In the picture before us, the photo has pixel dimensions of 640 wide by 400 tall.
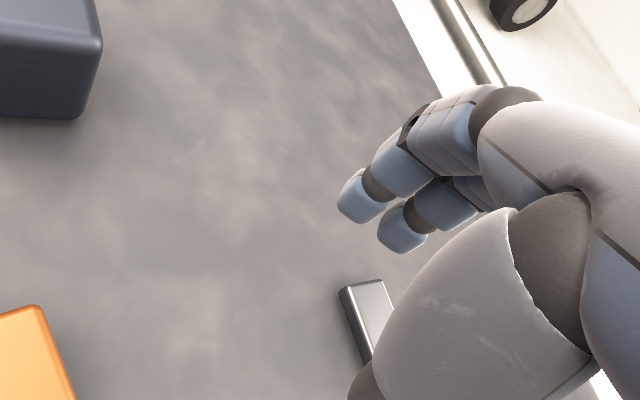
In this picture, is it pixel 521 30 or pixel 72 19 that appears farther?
pixel 521 30

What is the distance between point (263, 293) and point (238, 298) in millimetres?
15

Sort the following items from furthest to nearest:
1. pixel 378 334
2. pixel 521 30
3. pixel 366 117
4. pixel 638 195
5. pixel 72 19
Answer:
pixel 521 30
pixel 366 117
pixel 378 334
pixel 72 19
pixel 638 195

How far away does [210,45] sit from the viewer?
340 millimetres

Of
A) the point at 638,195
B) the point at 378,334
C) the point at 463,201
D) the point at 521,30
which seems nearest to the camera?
the point at 638,195

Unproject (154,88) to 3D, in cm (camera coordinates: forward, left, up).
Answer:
(29.5, 9.8, 6.6)

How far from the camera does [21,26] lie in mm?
198

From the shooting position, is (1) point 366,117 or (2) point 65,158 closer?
(2) point 65,158

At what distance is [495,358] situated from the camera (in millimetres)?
69

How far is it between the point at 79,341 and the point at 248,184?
0.415 feet

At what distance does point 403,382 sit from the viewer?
0.08 metres

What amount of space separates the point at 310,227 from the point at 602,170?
244mm

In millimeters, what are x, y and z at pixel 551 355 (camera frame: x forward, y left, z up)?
(66, -31, -21)

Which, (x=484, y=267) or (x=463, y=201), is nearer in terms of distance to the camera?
(x=484, y=267)

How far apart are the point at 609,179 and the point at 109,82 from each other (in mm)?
273

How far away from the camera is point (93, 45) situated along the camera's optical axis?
21.5 centimetres

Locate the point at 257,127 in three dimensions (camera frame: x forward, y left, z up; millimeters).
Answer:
(325, 41, 47)

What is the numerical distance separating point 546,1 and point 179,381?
3751 millimetres

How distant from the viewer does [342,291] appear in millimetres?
287

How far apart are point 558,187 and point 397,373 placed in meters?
0.04

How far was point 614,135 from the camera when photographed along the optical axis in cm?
7.4

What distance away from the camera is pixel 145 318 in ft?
0.74

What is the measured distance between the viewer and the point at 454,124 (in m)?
0.12
